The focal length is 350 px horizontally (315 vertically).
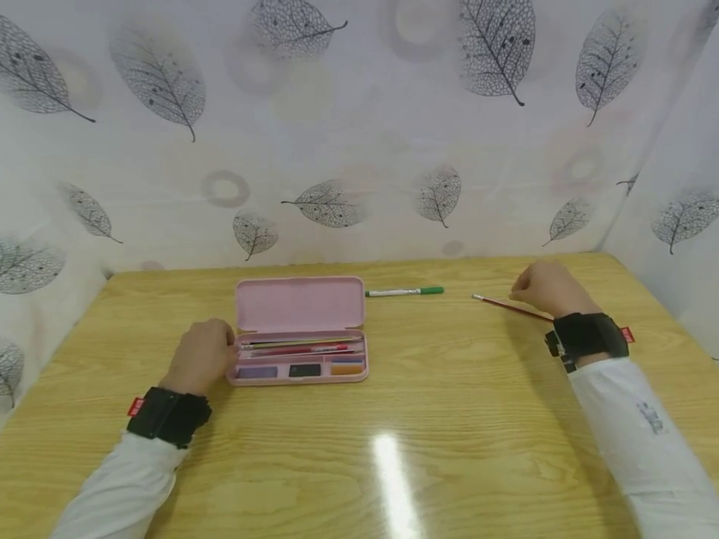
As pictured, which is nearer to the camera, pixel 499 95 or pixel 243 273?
pixel 499 95

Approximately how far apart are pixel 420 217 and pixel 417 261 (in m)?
0.118

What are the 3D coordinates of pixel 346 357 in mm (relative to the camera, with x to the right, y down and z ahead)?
(-20, 145, 525)

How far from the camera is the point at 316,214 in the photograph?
61.3 centimetres

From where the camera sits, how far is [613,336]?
39.3cm

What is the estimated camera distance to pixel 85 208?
22.73 inches

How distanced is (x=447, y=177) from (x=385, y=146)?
11.8 cm

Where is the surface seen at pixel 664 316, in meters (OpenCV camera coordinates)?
(0.515, 0.089, 0.592)

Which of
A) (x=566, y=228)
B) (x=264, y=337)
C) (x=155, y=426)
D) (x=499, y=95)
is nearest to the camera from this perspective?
(x=155, y=426)

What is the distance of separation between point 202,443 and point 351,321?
0.263 m

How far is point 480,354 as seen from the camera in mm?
541

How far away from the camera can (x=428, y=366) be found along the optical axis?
52.6 centimetres

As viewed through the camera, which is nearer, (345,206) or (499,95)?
(499,95)

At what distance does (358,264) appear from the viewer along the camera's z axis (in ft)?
2.306

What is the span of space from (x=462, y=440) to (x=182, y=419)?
0.328 metres

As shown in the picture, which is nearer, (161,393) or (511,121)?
(161,393)

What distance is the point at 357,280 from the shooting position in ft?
1.845

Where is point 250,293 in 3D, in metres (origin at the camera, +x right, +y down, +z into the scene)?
(-0.173, 0.041, 0.561)

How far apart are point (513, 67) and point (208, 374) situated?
0.569 meters

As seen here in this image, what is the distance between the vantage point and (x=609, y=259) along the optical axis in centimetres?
70.1

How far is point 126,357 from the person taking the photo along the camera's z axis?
0.542 metres

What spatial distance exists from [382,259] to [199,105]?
41.3 cm

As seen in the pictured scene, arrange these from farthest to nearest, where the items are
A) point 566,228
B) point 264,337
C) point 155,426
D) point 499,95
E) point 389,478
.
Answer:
point 566,228 > point 264,337 > point 499,95 > point 389,478 > point 155,426
